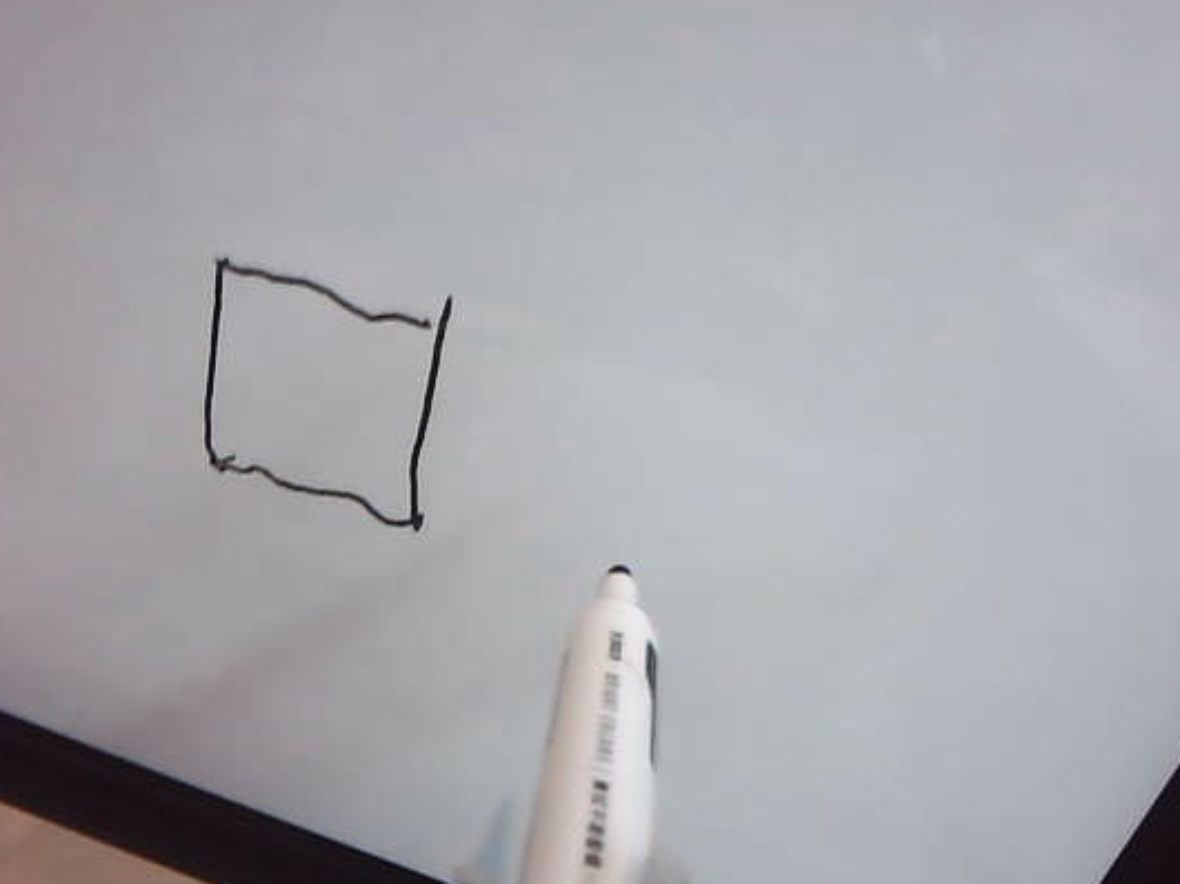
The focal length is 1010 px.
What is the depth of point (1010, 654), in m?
0.31
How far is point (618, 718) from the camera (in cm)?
12.5
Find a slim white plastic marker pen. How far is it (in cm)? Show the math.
Position in the image: (592, 822)
Edge pixels: (533, 807), (652, 823)
Size in pixels = sqrt((652 - 533)^2 + (823 - 807)^2) = 120 px
Actual size: about 1.3 cm
Depth = focal length * actual size / size in pixels = 1010 * 1.3 / 120 = 10.9 cm
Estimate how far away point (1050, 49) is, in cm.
24.2
